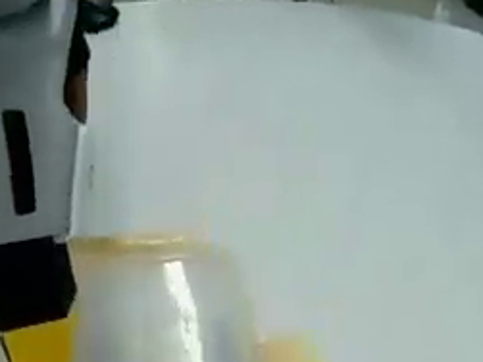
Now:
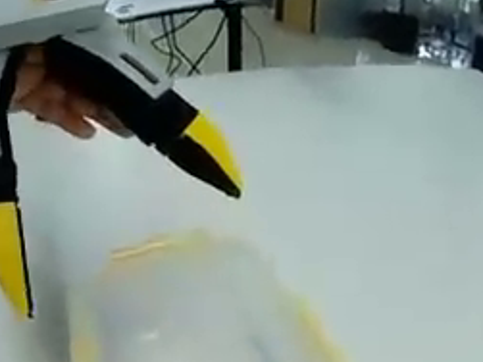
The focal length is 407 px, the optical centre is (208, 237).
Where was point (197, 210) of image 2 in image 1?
[200, 171]
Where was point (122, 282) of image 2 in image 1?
[90, 250]
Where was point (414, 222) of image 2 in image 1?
[452, 242]
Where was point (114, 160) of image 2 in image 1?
[127, 88]
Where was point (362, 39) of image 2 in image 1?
out of view
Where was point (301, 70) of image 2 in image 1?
[370, 15]
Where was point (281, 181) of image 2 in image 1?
[311, 152]
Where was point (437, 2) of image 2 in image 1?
out of view
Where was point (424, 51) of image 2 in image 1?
out of view
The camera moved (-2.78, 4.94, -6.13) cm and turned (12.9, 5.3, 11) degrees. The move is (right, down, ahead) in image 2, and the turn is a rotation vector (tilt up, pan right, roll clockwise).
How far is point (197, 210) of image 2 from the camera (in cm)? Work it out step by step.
In image 1: (200, 171)
Lens distortion: small
Corrected for the turn = (200, 171) rotated by (-12.9, -5.3, -11) degrees = (159, 269)
Disparity in y = 269 - 210 = 59 px
Pixels from centre = 269 - 237 = 32 px
Depth = (focal length * move down - pixels from centre * move ahead) / disparity = (407 * 4.94 - 32 * (-6.13)) / 59 = (2010.58 - (-196.16)) / 59 = 2206.74 / 59 = 37.4 cm
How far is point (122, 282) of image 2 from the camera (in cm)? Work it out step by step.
In image 1: (90, 250)
Lens distortion: small
Corrected for the turn = (90, 250) rotated by (-12.9, -5.3, -11) degrees = (57, 374)
Disparity in y = 374 - 282 = 92 px
Pixels from centre = 374 - 237 = 137 px
Depth = (focal length * move down - pixels from centre * move ahead) / disparity = (407 * 4.94 - 137 * (-6.13)) / 92 = (2010.58 - (-839.81)) / 92 = 2850.39 / 92 = 31.0 cm
